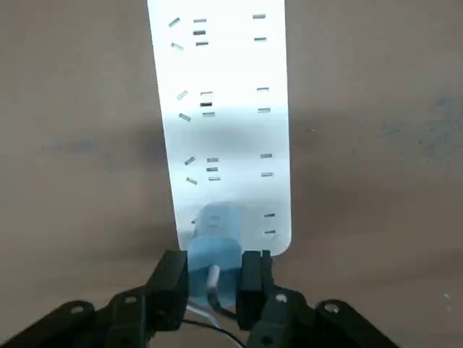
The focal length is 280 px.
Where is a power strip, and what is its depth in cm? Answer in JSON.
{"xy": [221, 50], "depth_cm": 16.8}
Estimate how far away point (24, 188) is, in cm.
20.5
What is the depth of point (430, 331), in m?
0.250
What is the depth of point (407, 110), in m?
0.202
